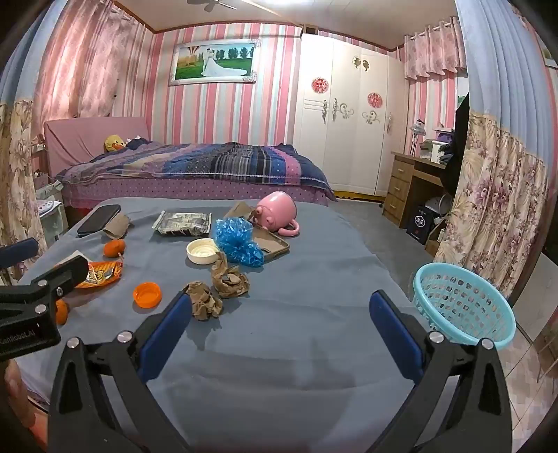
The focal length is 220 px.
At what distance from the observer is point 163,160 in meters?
1.177

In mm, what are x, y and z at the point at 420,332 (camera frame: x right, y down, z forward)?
(55, 40, 63)

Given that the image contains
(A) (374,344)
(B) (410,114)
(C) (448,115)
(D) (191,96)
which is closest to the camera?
(A) (374,344)

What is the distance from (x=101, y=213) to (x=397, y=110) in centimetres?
317.1

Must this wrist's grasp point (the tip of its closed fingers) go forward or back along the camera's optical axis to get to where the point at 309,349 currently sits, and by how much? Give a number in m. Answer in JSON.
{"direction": "forward", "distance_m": 0.073}

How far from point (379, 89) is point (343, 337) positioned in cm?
299.5

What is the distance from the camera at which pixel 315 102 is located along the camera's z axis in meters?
2.210

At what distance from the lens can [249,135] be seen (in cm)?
288.0

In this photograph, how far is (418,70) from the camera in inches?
68.69

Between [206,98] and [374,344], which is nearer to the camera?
[374,344]

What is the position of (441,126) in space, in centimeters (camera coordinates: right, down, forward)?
(166.1, -105.0, 154.8)

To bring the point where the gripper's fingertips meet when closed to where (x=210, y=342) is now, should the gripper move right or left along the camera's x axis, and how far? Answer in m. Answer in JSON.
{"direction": "left", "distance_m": 0.074}

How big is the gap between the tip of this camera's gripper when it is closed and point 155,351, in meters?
0.083

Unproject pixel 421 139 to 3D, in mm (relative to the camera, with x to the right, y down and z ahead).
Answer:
(1648, -1031, 1931)

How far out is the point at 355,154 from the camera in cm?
249.2

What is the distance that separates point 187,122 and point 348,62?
2380 mm

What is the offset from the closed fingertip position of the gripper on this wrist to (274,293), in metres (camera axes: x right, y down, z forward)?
(-0.008, 0.050, 0.149)

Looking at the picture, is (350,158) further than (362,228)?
Yes

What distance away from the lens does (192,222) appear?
42.5 cm

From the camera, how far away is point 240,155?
1.301 meters

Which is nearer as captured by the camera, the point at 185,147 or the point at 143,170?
the point at 143,170

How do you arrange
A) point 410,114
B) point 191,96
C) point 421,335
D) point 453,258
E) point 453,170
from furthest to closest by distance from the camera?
point 191,96 → point 410,114 → point 453,170 → point 453,258 → point 421,335

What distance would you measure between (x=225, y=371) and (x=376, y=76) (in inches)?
123.33

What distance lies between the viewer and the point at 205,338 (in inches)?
7.88

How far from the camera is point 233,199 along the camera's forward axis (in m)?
1.211

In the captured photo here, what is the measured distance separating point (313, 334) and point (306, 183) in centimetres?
104.7
